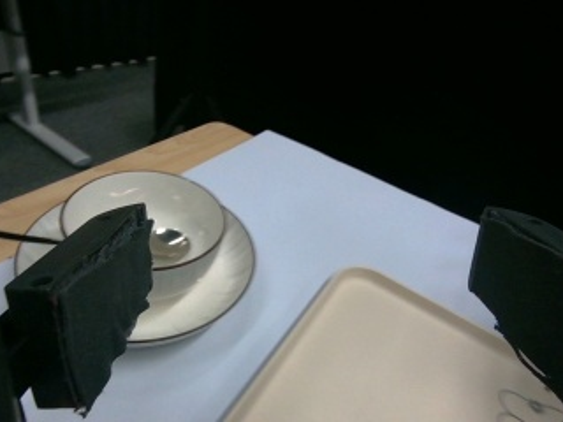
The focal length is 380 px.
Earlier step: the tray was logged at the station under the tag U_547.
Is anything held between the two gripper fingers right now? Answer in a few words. No, nothing is held between them.
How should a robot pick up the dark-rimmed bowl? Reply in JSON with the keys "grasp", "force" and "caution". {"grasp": "pinch the rim from above with one finger inside and one outside", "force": "gentle but firm", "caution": "it may be breakable, so lift it slowly and keep it level"}
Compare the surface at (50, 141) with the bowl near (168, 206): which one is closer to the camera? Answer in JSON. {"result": "bowl near (168, 206)"}
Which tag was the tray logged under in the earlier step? U_547
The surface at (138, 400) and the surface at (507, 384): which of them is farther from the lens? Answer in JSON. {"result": "surface at (507, 384)"}
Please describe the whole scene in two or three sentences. A pale bowl with a dark rim sits on a matching plate on a table covered with a white sheet, and a cream tray lies nearby. Two dark gripper fingers show at the left and right edges. Behind the table are a dark backdrop and a patch of grey floor with a metal stand leg.
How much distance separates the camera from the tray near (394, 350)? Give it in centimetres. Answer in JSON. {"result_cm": 31.4}
